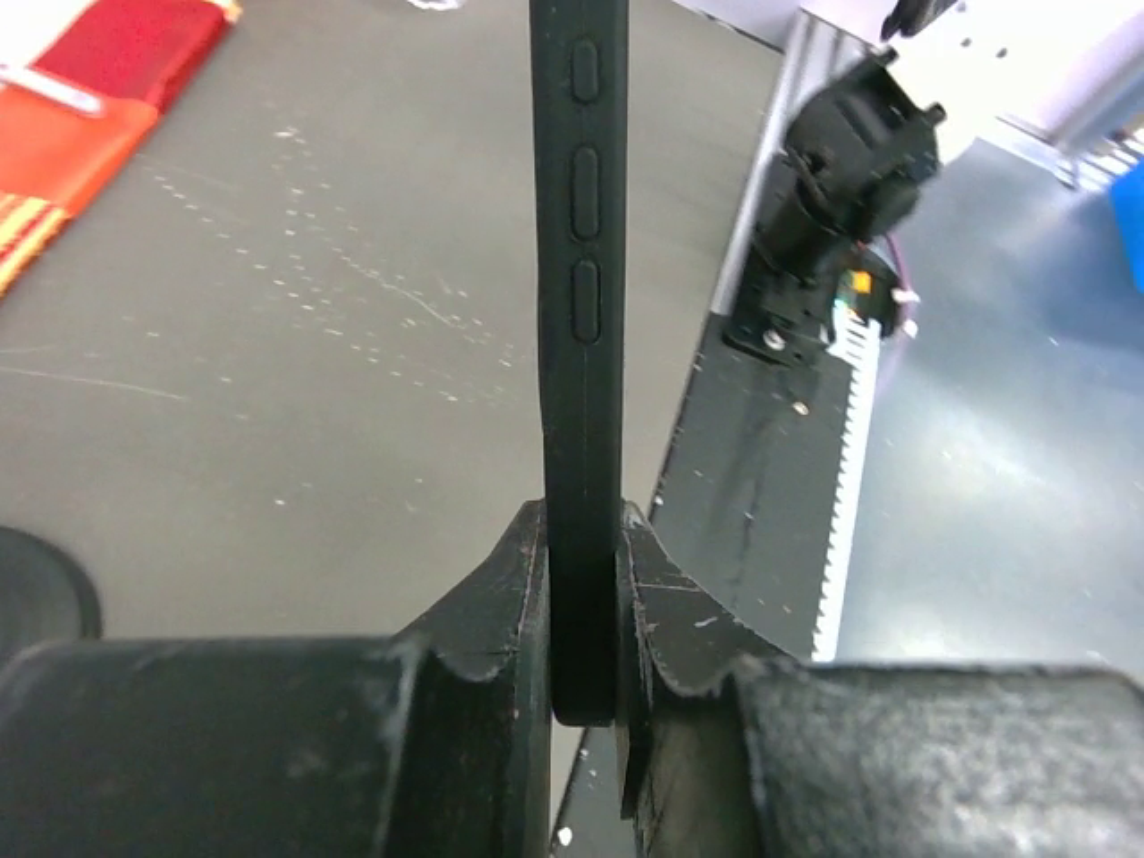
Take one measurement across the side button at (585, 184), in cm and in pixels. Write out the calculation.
Physical span ≈ 1.1 cm
Edge pixels: (585, 147), (585, 240)
Span in pixels = 240 − 147 = 93 px
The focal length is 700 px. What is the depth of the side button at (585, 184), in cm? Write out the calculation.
Depth = focal length × physical span / span in pixels = 700 × 1.1 / 93 = 8.3 cm
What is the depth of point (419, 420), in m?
0.40
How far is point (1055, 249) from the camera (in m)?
0.62
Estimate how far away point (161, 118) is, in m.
0.44
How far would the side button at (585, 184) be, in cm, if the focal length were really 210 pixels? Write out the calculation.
Depth = focal length × physical span / span in pixels = 210 × 1.1 / 93 = 2.5 cm
